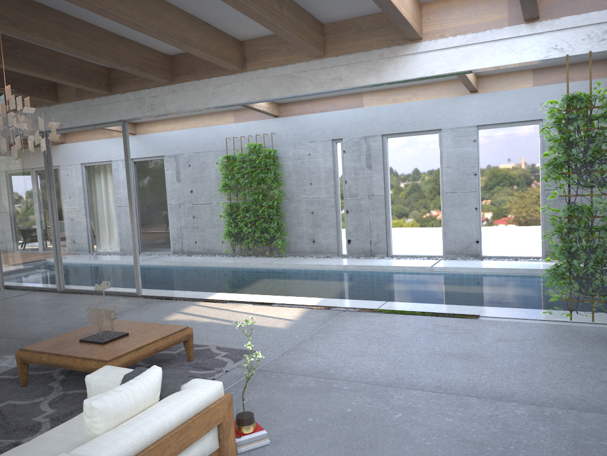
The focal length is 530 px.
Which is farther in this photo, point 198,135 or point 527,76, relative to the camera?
point 198,135

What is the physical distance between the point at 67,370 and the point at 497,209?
25.4 ft

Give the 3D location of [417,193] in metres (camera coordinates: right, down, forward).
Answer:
(2.26, -0.69, 10.40)

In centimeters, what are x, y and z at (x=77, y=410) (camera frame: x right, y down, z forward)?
(-172, 139, 400)

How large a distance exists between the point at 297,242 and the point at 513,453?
8725 millimetres

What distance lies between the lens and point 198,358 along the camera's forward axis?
16.7 ft

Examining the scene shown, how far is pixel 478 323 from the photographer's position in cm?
573

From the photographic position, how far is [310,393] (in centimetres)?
411

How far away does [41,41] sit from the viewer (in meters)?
5.61

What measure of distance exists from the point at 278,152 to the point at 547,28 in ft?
23.1

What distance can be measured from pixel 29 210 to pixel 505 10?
816 centimetres

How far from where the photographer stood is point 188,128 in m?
12.8

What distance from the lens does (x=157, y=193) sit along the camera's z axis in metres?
13.4

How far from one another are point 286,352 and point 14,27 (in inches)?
167

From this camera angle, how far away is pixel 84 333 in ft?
16.2

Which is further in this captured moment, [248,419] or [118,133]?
[118,133]

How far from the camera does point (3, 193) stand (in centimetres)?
954

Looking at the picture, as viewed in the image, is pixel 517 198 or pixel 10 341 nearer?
pixel 10 341

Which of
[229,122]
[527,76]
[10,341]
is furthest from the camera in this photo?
[229,122]

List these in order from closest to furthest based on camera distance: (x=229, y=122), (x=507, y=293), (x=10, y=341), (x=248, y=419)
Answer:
1. (x=248, y=419)
2. (x=10, y=341)
3. (x=507, y=293)
4. (x=229, y=122)

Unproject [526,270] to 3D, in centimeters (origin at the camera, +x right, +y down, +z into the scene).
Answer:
(368, 70, 866)

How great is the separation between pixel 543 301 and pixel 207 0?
5.44 meters

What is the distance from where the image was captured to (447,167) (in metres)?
10.0
